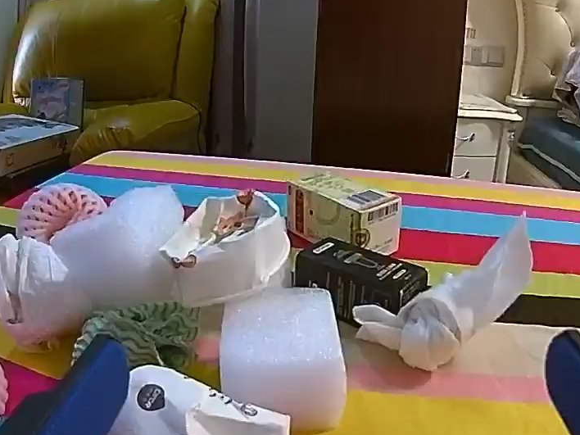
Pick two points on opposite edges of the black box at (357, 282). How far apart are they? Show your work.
Actual size ≈ 5.3 cm
Edge pixels: (345, 322), (369, 249)
Size in pixels = √((369 − 345)² + (322 − 249)²) = 77 px
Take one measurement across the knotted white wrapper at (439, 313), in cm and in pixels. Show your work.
Actual size ≈ 10.4 cm
Edge pixels: (381, 346), (532, 263)
Size in pixels = √((532 − 381)² + (346 − 263)²) = 172 px
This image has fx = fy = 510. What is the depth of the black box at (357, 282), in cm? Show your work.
Distance = focal length × actual size / size in pixels = 510 × 5.3 / 77 = 35.1 cm
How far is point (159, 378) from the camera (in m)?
0.203
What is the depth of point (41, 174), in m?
1.208
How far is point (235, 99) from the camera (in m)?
1.931
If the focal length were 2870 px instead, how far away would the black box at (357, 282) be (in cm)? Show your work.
Distance = focal length × actual size / size in pixels = 2870 × 5.3 / 77 = 197.5 cm
